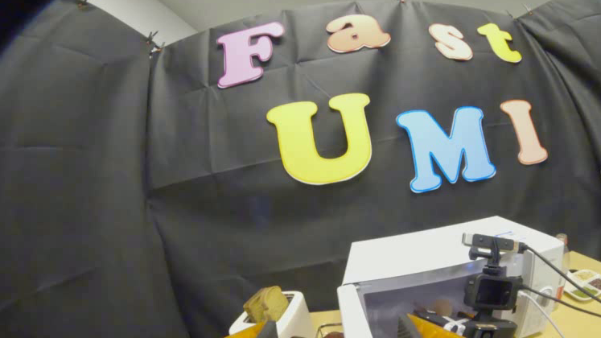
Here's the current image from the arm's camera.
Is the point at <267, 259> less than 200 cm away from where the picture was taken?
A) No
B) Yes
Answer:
B
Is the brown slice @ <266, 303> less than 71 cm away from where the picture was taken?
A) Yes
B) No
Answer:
A
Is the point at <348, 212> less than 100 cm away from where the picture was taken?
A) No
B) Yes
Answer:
B
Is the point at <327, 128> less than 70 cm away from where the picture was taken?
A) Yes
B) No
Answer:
B
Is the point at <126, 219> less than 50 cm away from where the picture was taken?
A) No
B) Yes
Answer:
A
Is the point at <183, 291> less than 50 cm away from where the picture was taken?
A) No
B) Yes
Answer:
A
